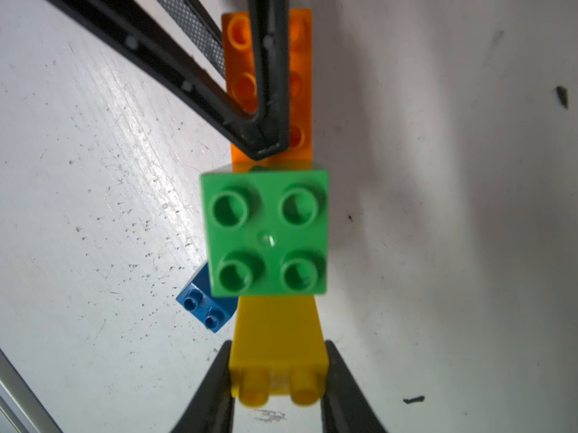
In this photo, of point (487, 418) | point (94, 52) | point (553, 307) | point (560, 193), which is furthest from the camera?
point (487, 418)

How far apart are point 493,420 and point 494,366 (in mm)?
50

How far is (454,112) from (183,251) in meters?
0.189

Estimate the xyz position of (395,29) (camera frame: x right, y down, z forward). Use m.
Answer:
(0.058, -0.096, 0.136)

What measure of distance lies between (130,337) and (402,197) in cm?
22.0

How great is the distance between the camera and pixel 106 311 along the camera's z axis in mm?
176

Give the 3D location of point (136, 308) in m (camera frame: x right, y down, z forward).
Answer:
(-0.115, 0.064, 0.176)

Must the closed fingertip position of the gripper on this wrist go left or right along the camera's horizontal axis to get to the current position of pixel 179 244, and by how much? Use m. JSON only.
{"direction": "left", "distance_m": 0.071}

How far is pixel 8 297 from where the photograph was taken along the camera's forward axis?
6.72 inches

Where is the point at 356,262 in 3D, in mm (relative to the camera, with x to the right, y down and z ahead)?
(46, 29, 170)

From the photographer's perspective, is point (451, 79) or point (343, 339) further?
point (343, 339)

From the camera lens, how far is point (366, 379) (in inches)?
7.67

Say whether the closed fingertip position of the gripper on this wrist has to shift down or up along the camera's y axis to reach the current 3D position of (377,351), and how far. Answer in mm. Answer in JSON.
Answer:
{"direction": "down", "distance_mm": 46}

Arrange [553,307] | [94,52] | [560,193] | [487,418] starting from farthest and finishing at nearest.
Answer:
[487,418]
[553,307]
[560,193]
[94,52]

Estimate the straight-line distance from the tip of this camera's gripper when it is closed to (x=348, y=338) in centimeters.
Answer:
10.8

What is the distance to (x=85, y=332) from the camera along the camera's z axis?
18.0cm

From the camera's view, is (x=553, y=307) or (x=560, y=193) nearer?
(x=560, y=193)

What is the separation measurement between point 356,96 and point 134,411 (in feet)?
0.930

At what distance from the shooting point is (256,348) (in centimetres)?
7.7

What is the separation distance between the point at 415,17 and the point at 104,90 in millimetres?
182

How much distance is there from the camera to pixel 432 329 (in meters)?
0.185

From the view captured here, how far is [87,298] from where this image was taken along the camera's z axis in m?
0.173

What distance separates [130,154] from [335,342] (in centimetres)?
18.8

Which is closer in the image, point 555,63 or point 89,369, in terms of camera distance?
point 555,63

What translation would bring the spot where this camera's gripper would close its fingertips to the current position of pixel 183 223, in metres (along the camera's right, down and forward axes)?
(-0.066, -0.045, 0.065)

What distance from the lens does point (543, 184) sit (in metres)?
0.160

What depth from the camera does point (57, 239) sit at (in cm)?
16.1
